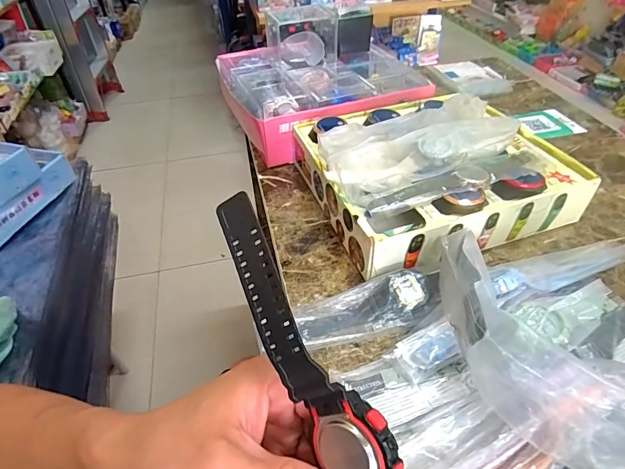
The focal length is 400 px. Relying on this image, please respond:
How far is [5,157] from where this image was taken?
0.689 metres

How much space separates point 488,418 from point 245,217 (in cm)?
23.0

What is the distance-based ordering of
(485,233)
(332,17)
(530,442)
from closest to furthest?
1. (530,442)
2. (485,233)
3. (332,17)

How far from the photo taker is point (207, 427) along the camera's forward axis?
0.667ft

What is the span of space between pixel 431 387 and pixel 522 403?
0.067 m

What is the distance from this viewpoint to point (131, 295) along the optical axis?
1.444 metres

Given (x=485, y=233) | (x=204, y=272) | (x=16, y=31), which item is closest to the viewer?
(x=485, y=233)

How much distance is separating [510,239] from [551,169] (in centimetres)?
10.1

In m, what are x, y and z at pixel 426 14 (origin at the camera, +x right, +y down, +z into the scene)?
(0.520, -1.002, 1.802)

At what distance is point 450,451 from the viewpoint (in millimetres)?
281

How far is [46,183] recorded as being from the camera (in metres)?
0.757

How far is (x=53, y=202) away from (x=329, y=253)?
0.626 metres

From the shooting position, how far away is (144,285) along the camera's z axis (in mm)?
1469

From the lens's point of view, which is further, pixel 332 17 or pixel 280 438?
pixel 332 17

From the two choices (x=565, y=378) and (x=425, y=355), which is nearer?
(x=565, y=378)

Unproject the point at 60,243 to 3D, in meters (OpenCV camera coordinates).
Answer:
(-0.478, 0.016, 0.750)

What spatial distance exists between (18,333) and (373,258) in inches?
20.49

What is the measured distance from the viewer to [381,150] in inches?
18.41

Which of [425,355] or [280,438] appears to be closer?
[280,438]

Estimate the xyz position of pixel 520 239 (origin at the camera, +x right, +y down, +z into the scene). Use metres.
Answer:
(0.241, 0.006, 0.458)

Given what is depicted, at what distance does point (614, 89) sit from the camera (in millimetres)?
2274

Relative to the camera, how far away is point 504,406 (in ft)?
0.954

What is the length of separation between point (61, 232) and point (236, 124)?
5.386 ft
